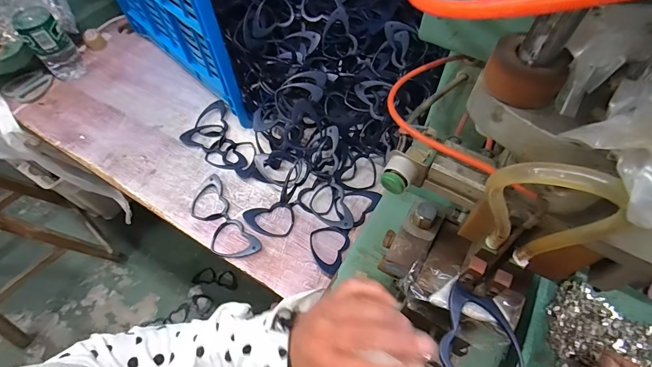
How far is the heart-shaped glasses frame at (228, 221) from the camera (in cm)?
50.6
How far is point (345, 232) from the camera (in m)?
0.492
